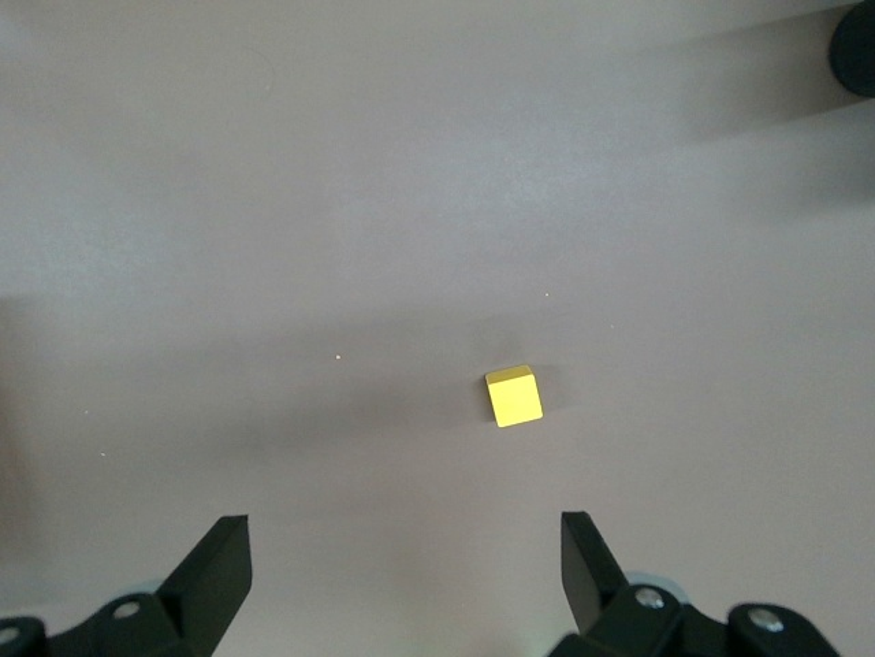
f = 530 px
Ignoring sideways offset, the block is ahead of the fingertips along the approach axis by 38.9 centimeters.
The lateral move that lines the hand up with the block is 9.2 centimeters to the right.
